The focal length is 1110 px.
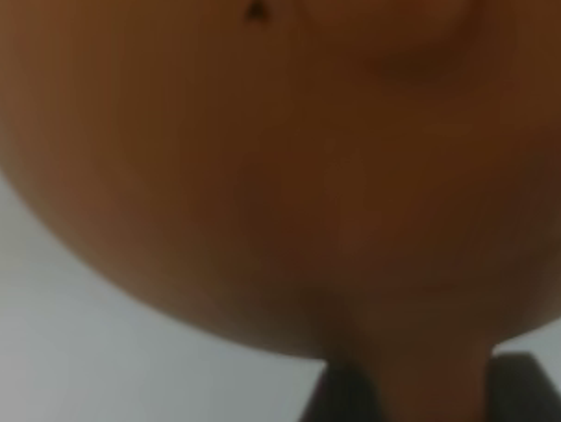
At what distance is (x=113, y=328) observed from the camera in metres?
0.21

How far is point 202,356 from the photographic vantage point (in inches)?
8.64

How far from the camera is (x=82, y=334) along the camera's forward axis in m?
0.21

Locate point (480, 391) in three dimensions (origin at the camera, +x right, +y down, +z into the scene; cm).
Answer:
(1.9, 1.7, 10.9)

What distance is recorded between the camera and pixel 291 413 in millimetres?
229

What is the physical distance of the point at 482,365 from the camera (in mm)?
112

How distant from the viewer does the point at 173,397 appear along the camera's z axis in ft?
0.72

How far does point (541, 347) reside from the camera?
0.778 ft

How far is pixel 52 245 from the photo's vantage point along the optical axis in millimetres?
203

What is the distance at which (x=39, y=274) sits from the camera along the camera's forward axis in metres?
0.20
